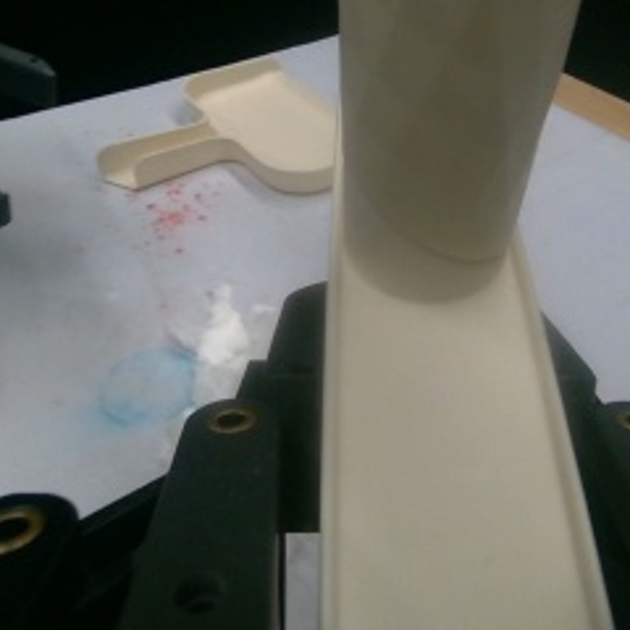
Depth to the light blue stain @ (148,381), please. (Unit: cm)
The camera is 27.0 centimetres from the light blue stain @ (148,381).

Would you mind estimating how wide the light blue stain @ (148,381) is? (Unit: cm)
It measures about 4.2 centimetres.

